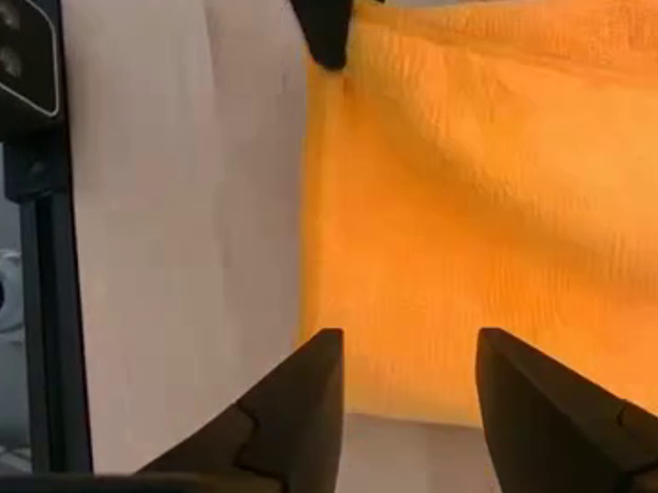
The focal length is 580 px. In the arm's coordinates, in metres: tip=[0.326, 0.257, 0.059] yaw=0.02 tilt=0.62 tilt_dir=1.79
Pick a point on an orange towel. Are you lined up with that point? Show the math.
Orange towel: pixel (628, 167)
Spot straight below the gripper: (428, 364)
Gap right in the picture ≈ 0.061 m
Gap up in the picture ≈ 0.058 m
Picture right, in the arm's axes = (cos(yaw), sin(yaw)) = (cos(0.02), sin(0.02)) = (1.000, 0.020)
Picture up, in the arm's axes = (-sin(yaw), cos(yaw)) = (-0.020, 1.000)
Move = gap right × picture right + gap up × picture up = 0.061 × (1.000, 0.020) + 0.058 × (-0.020, 1.000) = (0.060, 0.059) m
New position = tip + move = (0.326, 0.257) + (0.060, 0.059) = (0.386, 0.316) m
Length of the move = √(0.060² + 0.059²) = 0.084 m
Lined up (within 0.02 m)? 0.084 ≥ 0.02, so no
